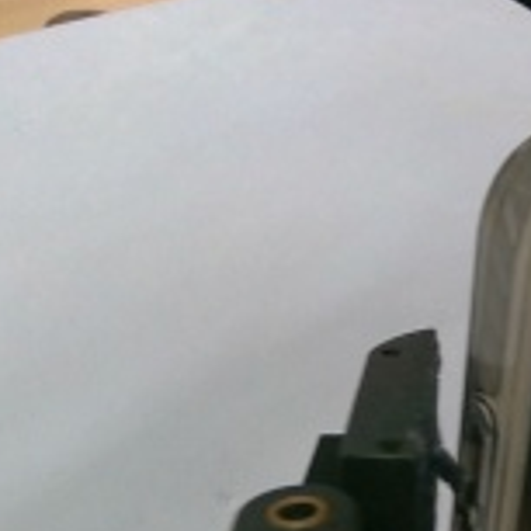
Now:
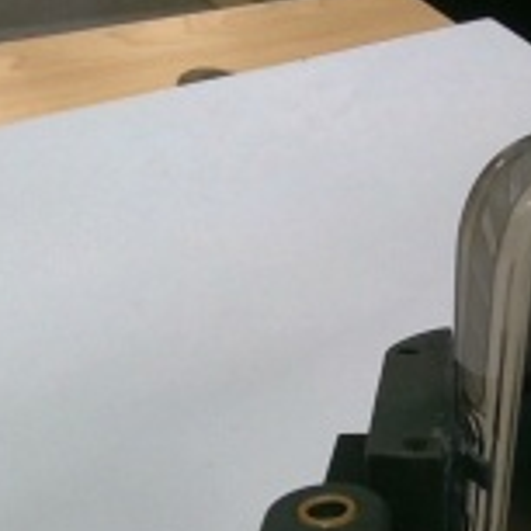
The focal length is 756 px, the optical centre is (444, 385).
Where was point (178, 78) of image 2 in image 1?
[46, 21]
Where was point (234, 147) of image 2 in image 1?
[103, 95]
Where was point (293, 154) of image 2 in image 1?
[174, 99]
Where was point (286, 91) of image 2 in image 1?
[168, 29]
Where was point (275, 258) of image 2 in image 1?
[150, 220]
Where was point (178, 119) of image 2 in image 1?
[36, 67]
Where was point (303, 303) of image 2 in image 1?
[183, 271]
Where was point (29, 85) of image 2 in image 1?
out of view
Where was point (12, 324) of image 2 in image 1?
out of view
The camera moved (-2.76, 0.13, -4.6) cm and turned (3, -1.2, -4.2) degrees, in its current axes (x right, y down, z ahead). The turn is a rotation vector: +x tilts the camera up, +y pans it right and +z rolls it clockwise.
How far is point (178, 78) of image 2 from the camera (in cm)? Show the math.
Match in image 1: (46, 21)
Lens distortion: small
With the camera's turn undone = (46, 21) rotated by (-3, 1.2, 4.2) degrees = (100, 46)
Disparity in x = 100 - 178 = -78 px
Pixels from centre = 100 - 444 = -344 px
Depth = (focal length · move right - pixels from centre · move ahead) / disparity = (756 · (-2.76) - (-344) · (-4.6)) / (-78) = (-2086.56 - 1582.4) / (-78) = -3668.96 / (-78) = 47.0 cm
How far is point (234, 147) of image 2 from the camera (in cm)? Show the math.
Match in image 1: (103, 95)
Lens distortion: small
With the camera's turn undone = (103, 95) rotated by (-3, 1.2, 4.2) degrees = (148, 119)
Disparity in x = 148 - 234 = -86 px
Pixels from centre = 148 - 444 = -296 px
Depth = (focal length · move right - pixels from centre · move ahead) / disparity = (756 · (-2.76) - (-296) · (-4.6)) / (-86) = (-2086.56 - 1361.6) / (-86) = -3448.16 / (-86) = 40.1 cm
